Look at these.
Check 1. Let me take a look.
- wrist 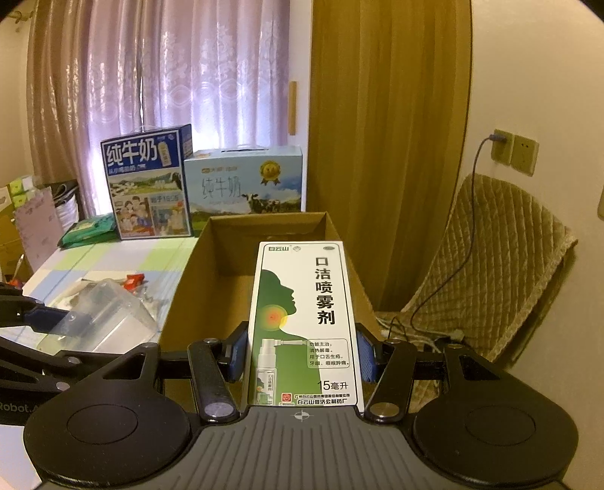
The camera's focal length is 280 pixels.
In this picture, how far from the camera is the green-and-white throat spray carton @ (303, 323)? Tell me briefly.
Around 13.2 cm.

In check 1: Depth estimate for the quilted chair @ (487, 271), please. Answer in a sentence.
It's roughly 61.1 cm from the lens.

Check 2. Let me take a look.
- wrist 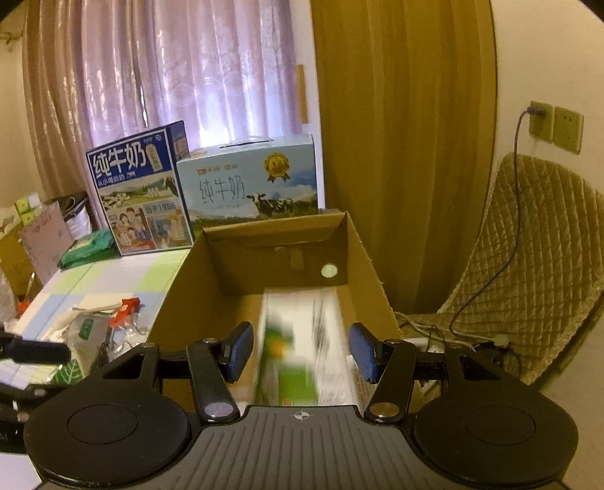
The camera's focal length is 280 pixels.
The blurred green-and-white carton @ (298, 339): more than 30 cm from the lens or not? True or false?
True.

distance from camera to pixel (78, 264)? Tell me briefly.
Somewhere near 59.2 cm.

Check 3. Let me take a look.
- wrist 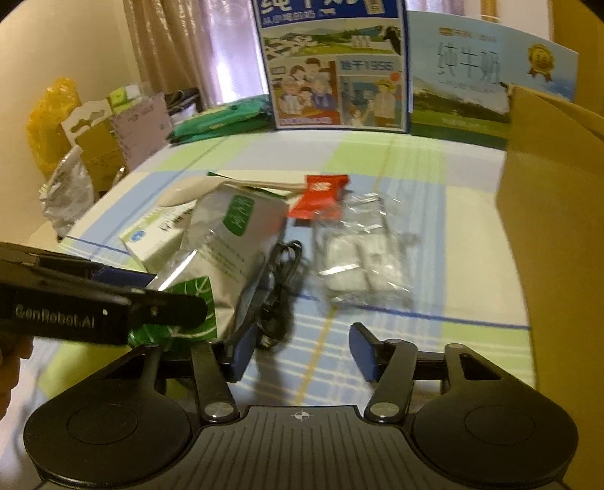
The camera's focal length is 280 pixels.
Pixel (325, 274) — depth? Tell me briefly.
About 18.9 cm from the camera.

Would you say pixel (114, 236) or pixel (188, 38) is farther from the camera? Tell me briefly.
Pixel (188, 38), by depth.

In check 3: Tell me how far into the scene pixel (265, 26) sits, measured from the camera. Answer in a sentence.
Pixel (265, 26) sits about 31.6 cm away.

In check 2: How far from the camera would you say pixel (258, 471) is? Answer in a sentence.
It's about 3.9 cm away.

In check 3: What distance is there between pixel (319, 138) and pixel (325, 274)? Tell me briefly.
Approximately 28.7 cm.

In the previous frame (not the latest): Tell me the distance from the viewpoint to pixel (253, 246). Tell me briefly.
40.5 cm, roughly.

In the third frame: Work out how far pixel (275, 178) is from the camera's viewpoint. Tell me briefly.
Approximately 32.5 cm.

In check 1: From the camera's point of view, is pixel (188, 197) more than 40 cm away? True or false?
True.

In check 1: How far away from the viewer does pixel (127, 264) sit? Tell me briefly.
About 57.5 cm.

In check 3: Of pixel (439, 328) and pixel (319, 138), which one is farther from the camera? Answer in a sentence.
Pixel (319, 138) is the more distant one.

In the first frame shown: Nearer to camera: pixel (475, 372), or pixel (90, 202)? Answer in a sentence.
The nearer one is pixel (475, 372).

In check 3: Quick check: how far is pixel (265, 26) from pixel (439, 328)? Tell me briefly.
44.8 cm

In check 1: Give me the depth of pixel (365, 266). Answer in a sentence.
The depth is 95.3 cm.

